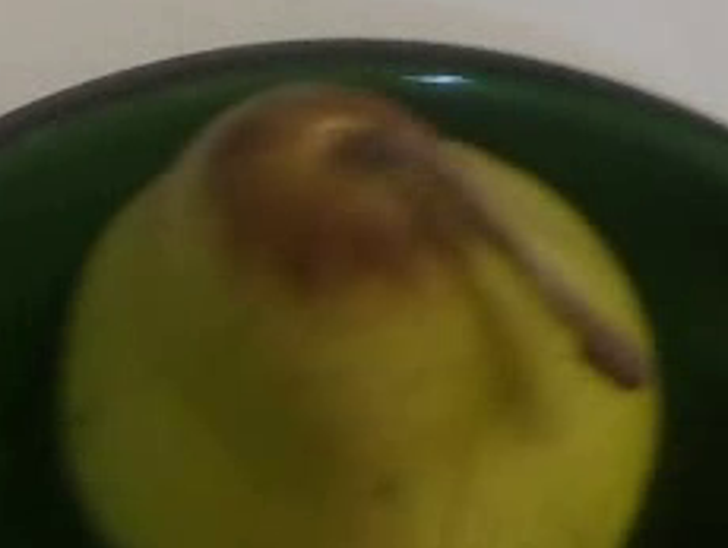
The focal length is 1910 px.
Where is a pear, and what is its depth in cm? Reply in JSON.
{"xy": [359, 394], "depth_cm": 21.1}
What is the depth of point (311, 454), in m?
0.219
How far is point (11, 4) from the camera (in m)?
0.306
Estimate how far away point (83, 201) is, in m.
0.273
